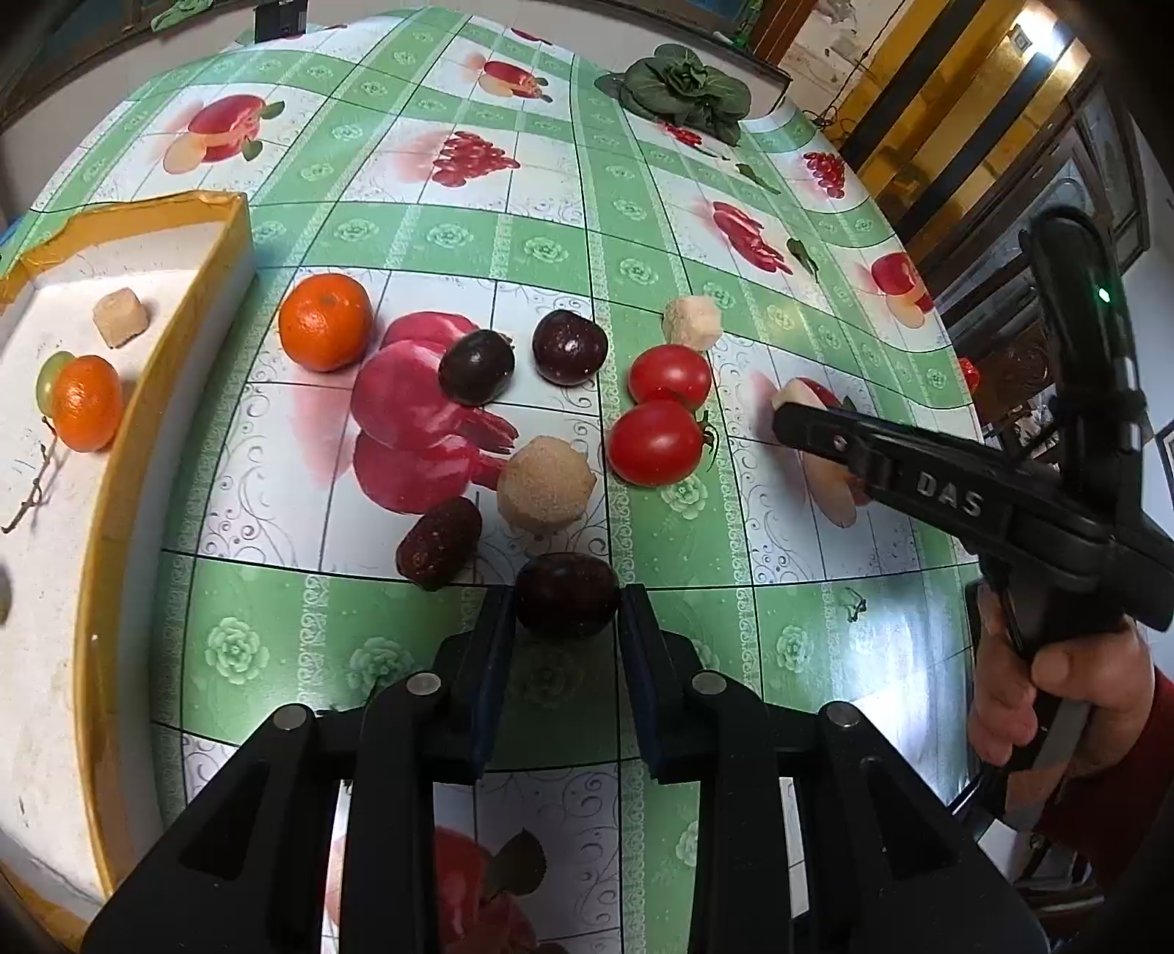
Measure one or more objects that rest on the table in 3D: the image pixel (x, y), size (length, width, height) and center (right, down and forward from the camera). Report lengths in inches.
red cherry tomato: [656, 442]; [1.1, 1.1, 1.0]; [0.9, -0.3, 6.3] in

